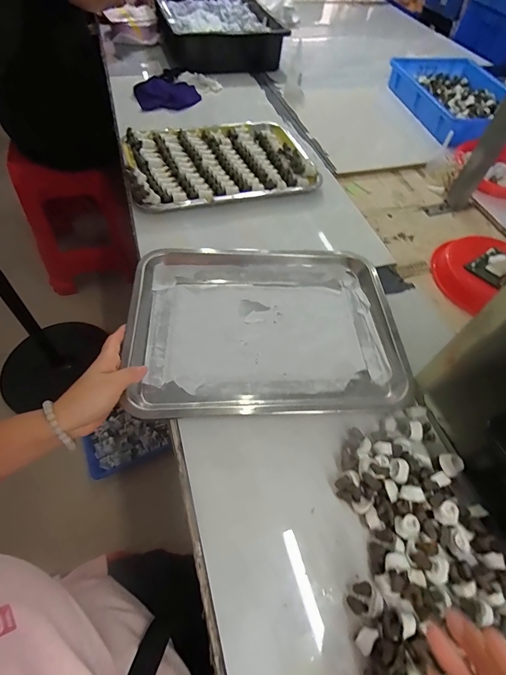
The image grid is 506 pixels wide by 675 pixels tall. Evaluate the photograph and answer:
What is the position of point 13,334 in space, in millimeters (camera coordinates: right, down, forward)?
(-916, -10, 1320)

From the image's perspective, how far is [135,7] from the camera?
3.197 ft

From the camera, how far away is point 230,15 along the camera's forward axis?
3.626 ft

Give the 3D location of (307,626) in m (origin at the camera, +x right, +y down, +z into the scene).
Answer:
(0.047, 0.251, 0.300)

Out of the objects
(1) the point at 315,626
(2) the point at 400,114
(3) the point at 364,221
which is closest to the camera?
(1) the point at 315,626

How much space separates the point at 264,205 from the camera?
0.617 m

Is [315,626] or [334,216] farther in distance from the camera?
[334,216]

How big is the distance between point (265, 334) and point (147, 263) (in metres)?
0.199

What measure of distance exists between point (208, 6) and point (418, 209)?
1.077 metres

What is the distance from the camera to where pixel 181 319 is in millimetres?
475

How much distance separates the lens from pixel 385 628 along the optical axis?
0.961ft

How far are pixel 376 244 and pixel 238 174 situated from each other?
28.5cm

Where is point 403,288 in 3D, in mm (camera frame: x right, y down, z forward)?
(234, -76, 538)

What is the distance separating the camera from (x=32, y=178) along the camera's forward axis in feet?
3.602

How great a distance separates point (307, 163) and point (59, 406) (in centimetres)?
58.5

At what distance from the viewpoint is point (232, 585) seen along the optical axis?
31.8 cm

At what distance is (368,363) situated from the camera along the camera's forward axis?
0.451m

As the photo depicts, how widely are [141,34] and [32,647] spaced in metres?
1.378

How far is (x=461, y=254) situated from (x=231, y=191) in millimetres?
399

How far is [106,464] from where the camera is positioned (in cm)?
106.7

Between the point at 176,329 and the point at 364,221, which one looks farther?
the point at 364,221

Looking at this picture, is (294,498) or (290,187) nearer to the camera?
(294,498)

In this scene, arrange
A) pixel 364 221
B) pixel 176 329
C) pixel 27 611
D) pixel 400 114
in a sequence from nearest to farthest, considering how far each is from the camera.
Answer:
pixel 27 611, pixel 176 329, pixel 364 221, pixel 400 114
